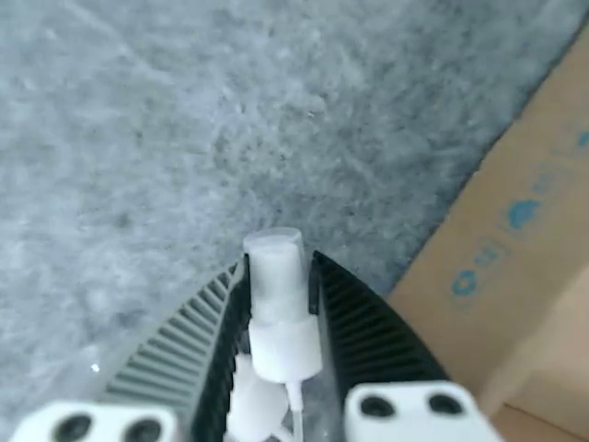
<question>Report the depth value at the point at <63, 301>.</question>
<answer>14.7 centimetres</answer>
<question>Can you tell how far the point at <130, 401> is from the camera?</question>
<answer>7.9 centimetres</answer>
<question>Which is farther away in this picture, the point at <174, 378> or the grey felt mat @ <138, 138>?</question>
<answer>the grey felt mat @ <138, 138></answer>
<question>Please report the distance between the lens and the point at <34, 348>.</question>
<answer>15.2 centimetres</answer>
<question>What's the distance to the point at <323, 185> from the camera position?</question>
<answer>14.1 centimetres</answer>
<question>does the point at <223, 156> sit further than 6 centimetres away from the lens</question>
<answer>yes</answer>
